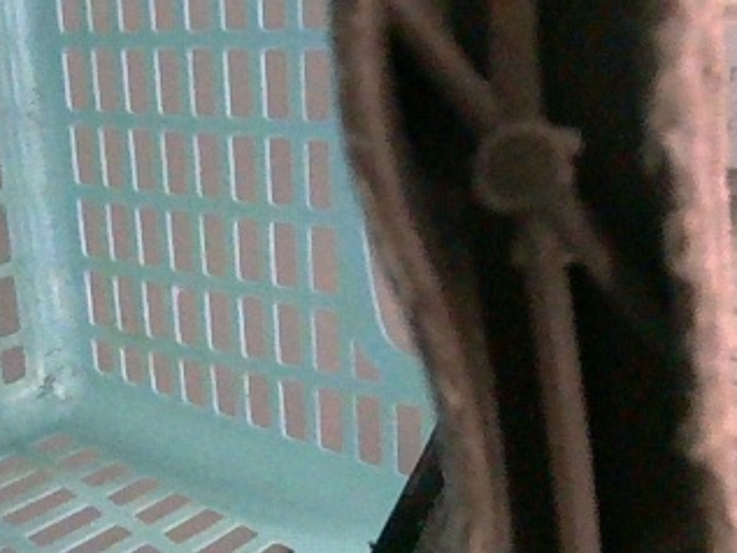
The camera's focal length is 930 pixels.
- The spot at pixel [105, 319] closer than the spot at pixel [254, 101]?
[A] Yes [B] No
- B
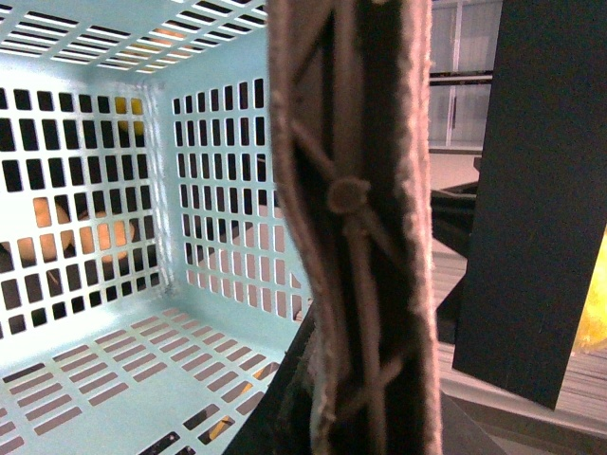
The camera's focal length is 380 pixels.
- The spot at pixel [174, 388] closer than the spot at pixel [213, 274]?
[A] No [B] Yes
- B
